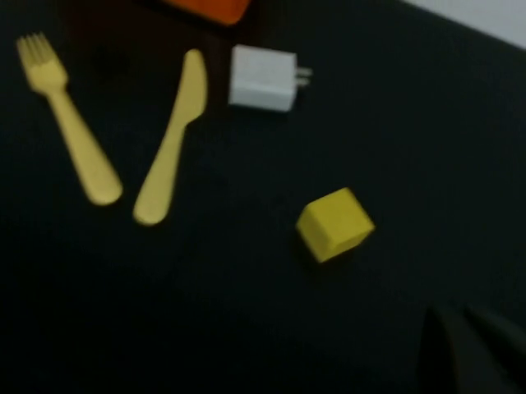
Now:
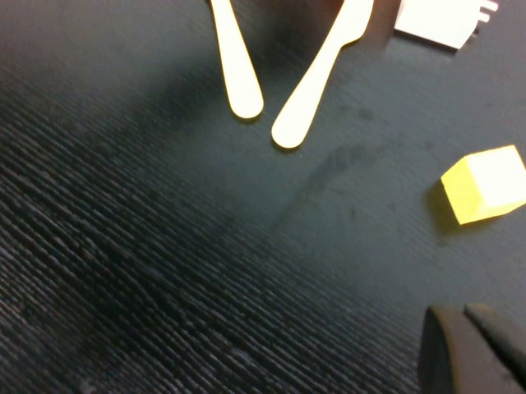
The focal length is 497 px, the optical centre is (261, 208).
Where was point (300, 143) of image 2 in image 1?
[163, 218]
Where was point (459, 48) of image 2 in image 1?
[288, 111]
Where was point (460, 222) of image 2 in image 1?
[320, 261]
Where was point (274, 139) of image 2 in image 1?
[137, 219]
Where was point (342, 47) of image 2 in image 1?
[185, 126]
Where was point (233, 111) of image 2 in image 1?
[92, 201]
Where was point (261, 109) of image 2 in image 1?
[121, 194]
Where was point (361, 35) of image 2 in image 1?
[201, 114]
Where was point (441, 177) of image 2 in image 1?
[296, 225]
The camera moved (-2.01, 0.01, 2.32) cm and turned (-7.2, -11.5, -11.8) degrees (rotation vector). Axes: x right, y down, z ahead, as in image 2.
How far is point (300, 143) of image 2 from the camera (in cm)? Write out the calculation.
Same point in image 1: (163, 218)
Lens distortion: small
With the camera's turn undone = (163, 218) rotated by (7.2, 11.5, 11.8) degrees = (270, 146)
Disparity in x = 270 − 300 = -30 px
Pixels from centre = 270 − 261 = 9 px
Depth = (focal length × move right − pixels from centre × move ahead) / disparity = (497 × (-2.01) − 9 × 2.32) / (-30) = (-998.97 − 20.88) / (-30) = -1019.85 / (-30) = 34.0 cm
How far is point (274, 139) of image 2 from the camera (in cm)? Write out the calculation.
Same point in image 1: (137, 219)
Lens distortion: small
With the camera's turn undone = (137, 219) rotated by (7.2, 11.5, 11.8) degrees = (245, 142)
Disparity in x = 245 − 274 = -29 px
Pixels from centre = 245 − 261 = -16 px
Depth = (focal length × move right − pixels from centre × move ahead) / disparity = (497 × (-2.01) − (-16) × 2.32) / (-29) = (-998.97 − (-37.12)) / (-29) = -961.85 / (-29) = 33.2 cm
